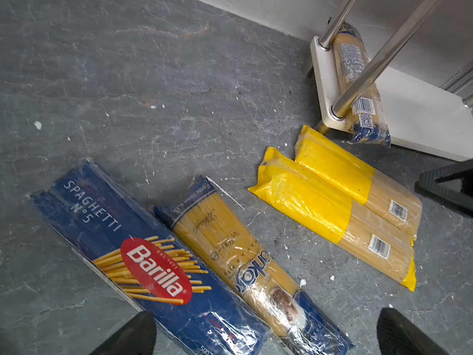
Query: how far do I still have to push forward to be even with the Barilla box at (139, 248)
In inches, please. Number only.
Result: 4.7
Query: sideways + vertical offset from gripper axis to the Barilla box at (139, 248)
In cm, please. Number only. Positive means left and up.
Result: 12.5, -5.8
